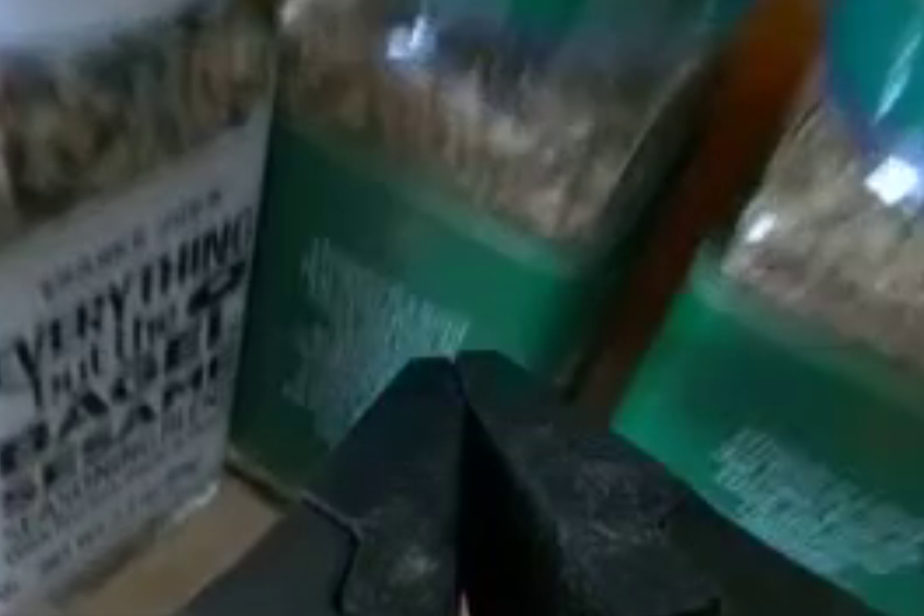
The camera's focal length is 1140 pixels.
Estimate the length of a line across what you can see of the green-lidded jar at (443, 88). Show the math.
True span ≈ 4.0 cm
Opposite edges: (286, 46), (675, 151)
Span in pixels = √((675 − 286)² + (151 − 46)²) = 403 px
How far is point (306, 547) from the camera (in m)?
0.067
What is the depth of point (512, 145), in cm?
10.8
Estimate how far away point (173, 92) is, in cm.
10.3
